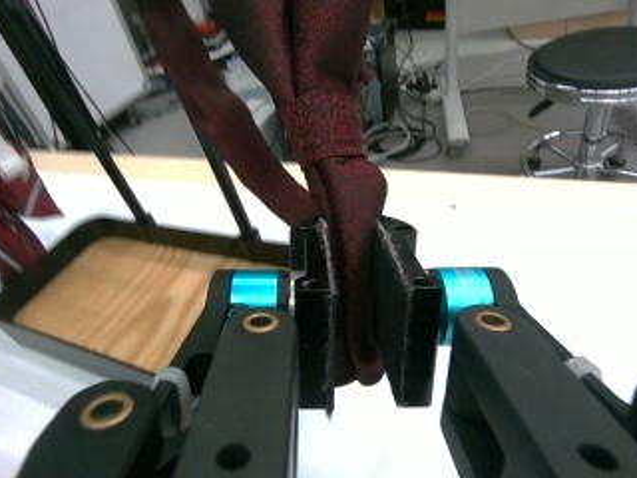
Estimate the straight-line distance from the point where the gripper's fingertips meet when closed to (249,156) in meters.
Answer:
0.051

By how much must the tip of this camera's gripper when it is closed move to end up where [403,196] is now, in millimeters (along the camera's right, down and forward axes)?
(61, -40, 231)

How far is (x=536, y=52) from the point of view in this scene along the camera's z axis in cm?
98.9

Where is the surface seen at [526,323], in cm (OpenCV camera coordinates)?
(3.2, 1.3, 6.8)

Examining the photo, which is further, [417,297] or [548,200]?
[548,200]

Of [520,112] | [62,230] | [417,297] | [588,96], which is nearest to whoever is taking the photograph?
[417,297]

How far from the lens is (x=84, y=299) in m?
0.277

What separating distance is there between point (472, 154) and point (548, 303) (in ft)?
4.432

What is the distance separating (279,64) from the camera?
8.4cm

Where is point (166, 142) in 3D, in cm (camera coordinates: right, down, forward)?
(-72.8, -46.1, 203.9)

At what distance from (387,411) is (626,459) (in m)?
0.162

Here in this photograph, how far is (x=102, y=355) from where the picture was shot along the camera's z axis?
20.9cm

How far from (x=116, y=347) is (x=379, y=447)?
15.4 cm

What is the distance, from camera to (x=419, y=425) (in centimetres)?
19.0

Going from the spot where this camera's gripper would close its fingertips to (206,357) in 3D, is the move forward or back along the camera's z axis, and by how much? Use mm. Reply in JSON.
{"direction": "back", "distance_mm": 43}

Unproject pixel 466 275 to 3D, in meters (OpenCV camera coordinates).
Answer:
(0.027, 0.007, 0.080)

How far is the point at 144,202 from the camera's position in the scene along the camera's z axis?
37.6 centimetres

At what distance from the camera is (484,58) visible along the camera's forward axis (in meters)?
2.056

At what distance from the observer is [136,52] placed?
2.121 metres

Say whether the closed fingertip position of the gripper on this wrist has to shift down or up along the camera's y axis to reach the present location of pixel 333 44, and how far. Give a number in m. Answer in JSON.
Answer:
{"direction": "up", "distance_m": 0.044}

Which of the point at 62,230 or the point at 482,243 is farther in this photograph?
the point at 62,230

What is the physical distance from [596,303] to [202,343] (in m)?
0.218

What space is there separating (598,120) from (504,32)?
56.35 inches

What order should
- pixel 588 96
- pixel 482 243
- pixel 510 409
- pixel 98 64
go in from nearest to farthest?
pixel 510 409 < pixel 482 243 < pixel 588 96 < pixel 98 64

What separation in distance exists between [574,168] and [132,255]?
4.125ft

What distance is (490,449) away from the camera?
0.065 m
